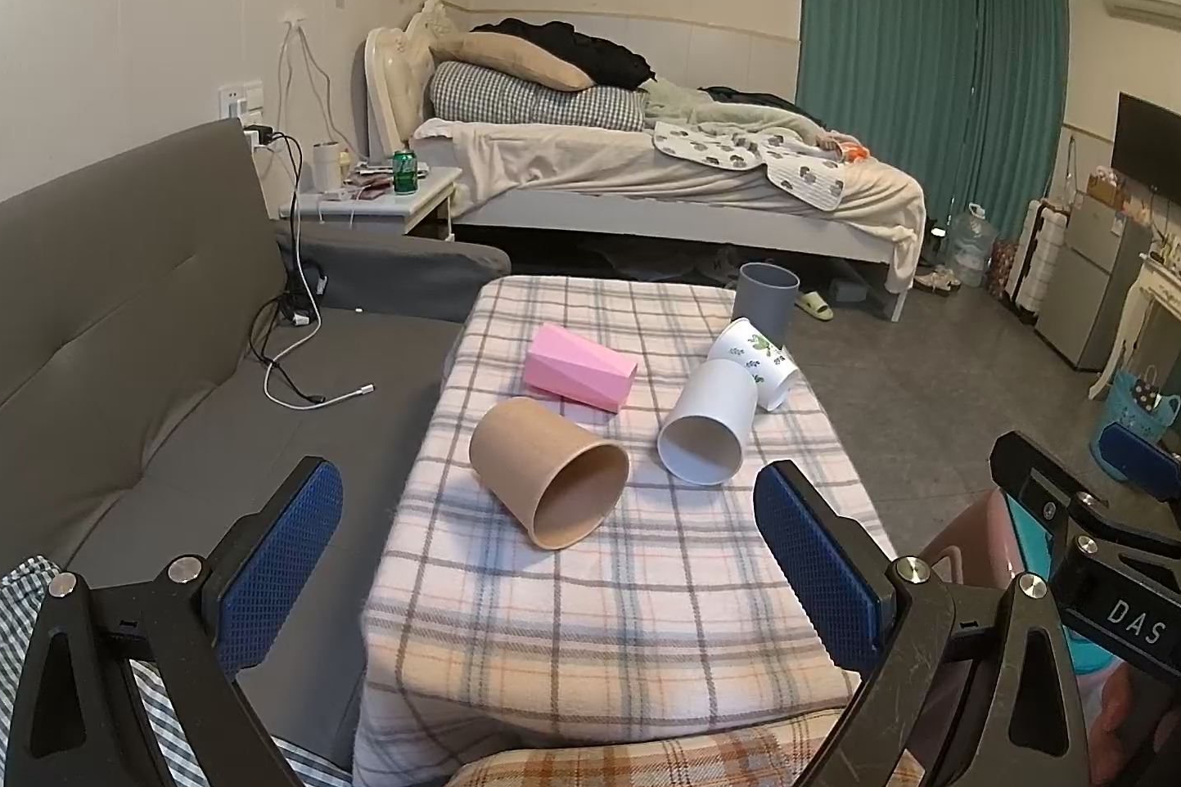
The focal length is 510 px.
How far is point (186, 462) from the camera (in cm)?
60.7
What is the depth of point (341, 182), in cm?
133.6
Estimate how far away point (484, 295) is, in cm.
68.8
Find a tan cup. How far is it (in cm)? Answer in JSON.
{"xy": [544, 484], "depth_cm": 29.5}
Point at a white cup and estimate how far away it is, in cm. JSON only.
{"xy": [739, 344], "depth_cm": 47.7}
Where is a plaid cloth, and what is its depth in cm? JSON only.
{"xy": [466, 93], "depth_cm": 175.5}
